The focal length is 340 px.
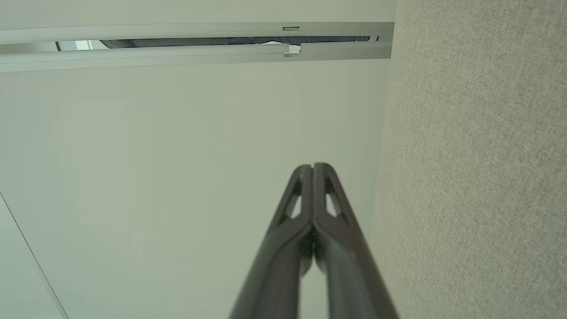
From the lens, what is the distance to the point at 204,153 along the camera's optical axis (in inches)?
33.47

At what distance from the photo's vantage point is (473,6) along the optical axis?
0.213m

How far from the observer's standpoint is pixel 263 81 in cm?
76.3

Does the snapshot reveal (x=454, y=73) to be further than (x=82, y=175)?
No

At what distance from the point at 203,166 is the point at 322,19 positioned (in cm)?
45.4

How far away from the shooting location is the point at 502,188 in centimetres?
19.6

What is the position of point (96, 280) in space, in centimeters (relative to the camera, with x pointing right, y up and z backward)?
(-56.6, -36.6, -106.3)

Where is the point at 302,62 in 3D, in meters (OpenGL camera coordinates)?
(0.041, 0.215, -0.744)

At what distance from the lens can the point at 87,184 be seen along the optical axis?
0.884 meters

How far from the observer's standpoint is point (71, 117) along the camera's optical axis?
78.7 cm

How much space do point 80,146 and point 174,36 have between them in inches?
14.16

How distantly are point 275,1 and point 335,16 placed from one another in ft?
0.425

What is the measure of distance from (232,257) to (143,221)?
27.4cm

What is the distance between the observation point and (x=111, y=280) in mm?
1064

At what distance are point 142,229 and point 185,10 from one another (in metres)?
0.604

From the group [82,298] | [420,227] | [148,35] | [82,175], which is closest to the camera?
[420,227]

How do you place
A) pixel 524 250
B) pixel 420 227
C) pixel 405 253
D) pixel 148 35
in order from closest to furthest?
pixel 524 250
pixel 420 227
pixel 405 253
pixel 148 35

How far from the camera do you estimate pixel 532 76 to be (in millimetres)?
168

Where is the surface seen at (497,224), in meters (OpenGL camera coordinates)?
(0.132, -0.040, -0.203)

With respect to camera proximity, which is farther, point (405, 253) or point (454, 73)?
point (405, 253)

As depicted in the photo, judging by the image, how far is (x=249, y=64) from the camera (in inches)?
29.29

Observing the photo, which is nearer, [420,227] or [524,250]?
[524,250]

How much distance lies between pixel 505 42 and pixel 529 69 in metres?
0.026
